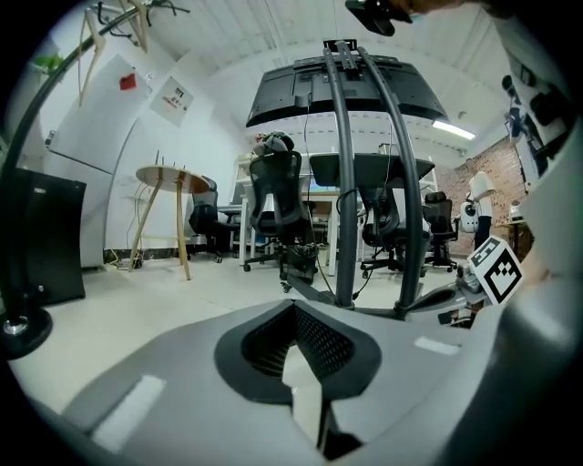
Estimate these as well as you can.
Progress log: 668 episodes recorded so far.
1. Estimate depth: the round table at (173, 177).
By my estimate, the round table at (173, 177) is 2.4 feet from the camera.
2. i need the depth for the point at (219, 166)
The point at (219, 166) has a depth from the camera of 6.8 feet.
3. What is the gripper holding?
Nothing that can be seen
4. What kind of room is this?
An office or lab workspace
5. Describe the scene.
A fisheye view shows a bright room with white walls, a pale floor and a brick wall on the right. Black office chairs stand by desks, with a large screen on a tall stand in front of them. A small wooden table and a fridge-like cabinet are on the left.
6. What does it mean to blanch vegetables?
Boil briefly, then chill in ice water
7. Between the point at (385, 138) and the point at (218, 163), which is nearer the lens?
From the camera's viewpoint, the closer of the point at (218, 163) and the point at (385, 138) is the point at (218, 163).
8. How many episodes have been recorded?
668 episodes have been recorded so far.
